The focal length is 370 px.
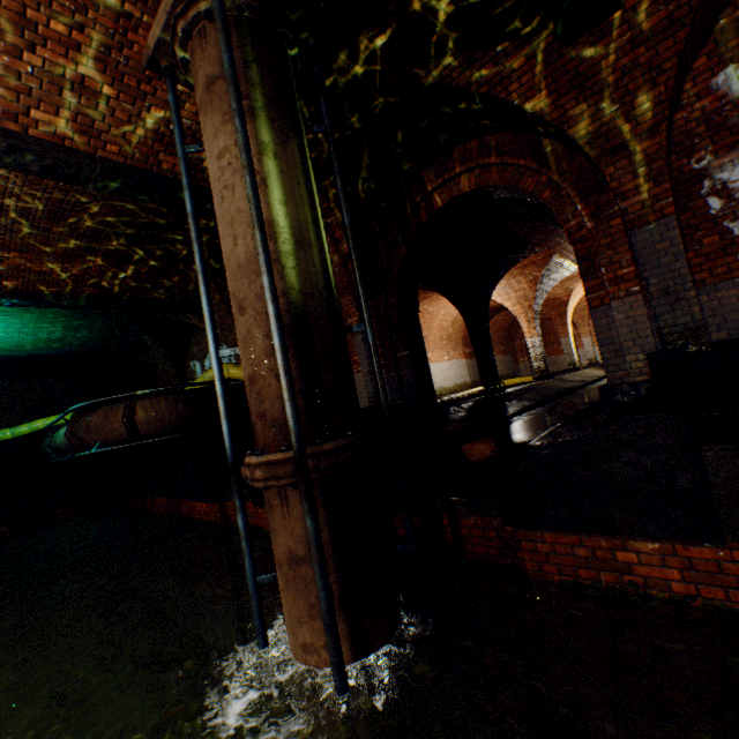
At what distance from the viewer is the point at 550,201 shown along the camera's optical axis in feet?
17.8

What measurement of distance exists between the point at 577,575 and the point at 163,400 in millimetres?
8199

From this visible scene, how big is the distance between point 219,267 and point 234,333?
232 centimetres

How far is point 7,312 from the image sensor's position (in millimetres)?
9227

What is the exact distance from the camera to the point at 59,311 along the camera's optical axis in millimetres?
9742

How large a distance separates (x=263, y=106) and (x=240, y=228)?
1.16m

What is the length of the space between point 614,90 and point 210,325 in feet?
17.3

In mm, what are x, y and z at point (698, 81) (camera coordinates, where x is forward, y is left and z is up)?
(4281, -3806, 3338)

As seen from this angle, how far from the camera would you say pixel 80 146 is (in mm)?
4395

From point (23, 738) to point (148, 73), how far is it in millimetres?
13984

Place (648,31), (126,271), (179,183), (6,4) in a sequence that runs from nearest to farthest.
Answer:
1. (6,4)
2. (648,31)
3. (179,183)
4. (126,271)

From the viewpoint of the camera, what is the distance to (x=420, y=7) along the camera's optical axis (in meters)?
3.78

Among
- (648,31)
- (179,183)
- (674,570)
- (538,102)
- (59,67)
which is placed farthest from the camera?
(179,183)

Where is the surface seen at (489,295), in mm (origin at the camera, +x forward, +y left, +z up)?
(11938, -3861, 2406)

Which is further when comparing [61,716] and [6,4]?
[61,716]

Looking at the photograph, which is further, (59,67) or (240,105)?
(59,67)

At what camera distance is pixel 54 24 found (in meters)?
3.36

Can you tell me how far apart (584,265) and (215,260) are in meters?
7.60

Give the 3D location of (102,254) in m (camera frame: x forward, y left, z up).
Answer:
(7.43, 5.37, 2.31)

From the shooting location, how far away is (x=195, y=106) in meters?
4.44

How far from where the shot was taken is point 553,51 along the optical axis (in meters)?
4.26

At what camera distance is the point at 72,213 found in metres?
5.98

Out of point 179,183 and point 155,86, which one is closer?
point 155,86
